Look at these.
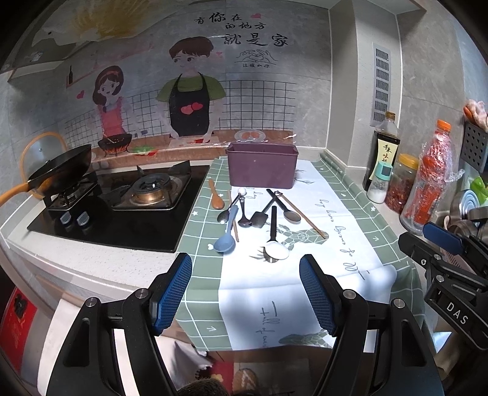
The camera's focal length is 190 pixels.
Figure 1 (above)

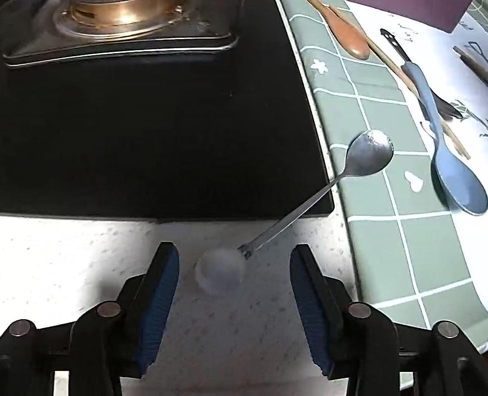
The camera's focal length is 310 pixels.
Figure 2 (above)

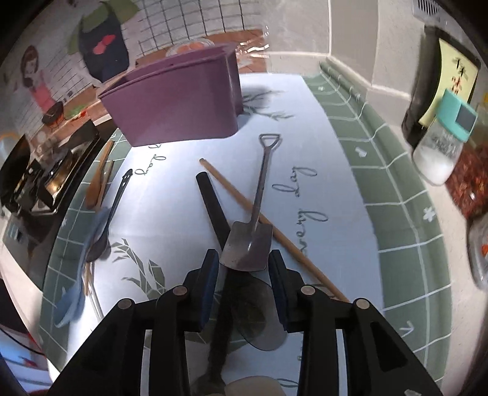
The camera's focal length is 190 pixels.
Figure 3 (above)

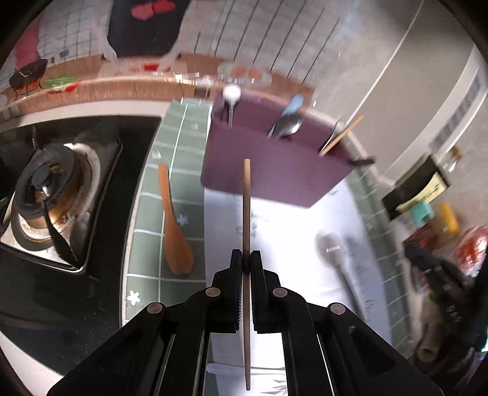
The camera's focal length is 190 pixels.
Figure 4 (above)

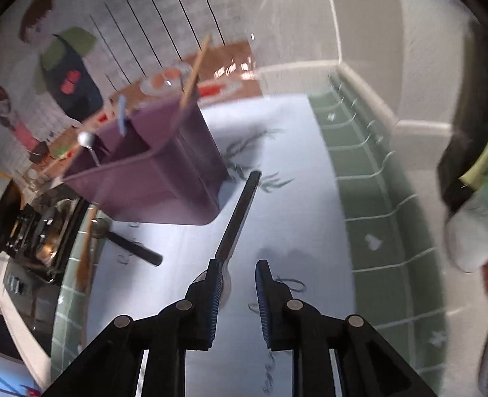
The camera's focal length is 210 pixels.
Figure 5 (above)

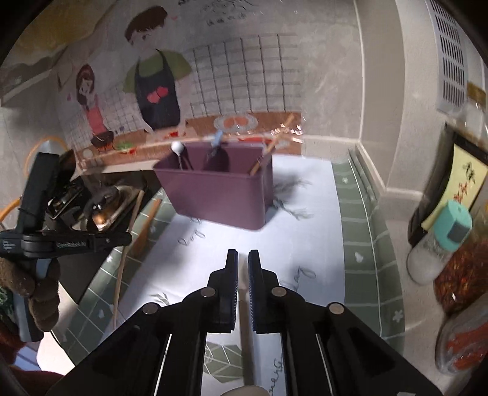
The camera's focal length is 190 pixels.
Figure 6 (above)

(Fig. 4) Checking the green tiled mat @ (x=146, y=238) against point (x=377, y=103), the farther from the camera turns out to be point (x=377, y=103).
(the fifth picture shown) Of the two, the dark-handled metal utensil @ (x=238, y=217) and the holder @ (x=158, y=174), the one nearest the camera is the holder.
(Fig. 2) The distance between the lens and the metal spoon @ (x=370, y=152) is 173 mm.
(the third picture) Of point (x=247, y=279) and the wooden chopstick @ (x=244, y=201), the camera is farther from the wooden chopstick @ (x=244, y=201).
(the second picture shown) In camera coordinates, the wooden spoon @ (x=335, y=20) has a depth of 248 mm.
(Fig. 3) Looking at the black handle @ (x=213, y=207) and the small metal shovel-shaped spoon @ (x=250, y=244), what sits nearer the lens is the small metal shovel-shaped spoon.
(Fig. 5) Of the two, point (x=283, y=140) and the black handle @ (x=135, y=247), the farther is point (x=283, y=140).
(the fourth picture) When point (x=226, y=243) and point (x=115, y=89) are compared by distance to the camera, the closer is point (x=226, y=243).
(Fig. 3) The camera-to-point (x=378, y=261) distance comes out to 116 mm.
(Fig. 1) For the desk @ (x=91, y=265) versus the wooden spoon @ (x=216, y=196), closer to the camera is the desk.
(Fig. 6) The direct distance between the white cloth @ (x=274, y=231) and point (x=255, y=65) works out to 358 mm.
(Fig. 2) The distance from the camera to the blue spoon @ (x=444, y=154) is 194 mm.
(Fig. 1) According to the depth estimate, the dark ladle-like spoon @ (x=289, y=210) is 426 mm from the camera.
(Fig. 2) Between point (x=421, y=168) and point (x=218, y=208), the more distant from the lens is point (x=421, y=168).
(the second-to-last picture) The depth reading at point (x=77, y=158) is 204 mm.
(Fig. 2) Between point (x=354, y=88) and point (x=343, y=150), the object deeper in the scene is point (x=354, y=88).
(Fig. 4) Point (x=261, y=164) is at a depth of 206 mm.
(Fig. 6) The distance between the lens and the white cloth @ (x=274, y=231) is 284 mm.
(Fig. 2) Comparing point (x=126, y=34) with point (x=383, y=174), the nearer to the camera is point (x=383, y=174).
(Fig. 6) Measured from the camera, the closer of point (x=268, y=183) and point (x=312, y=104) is point (x=268, y=183).
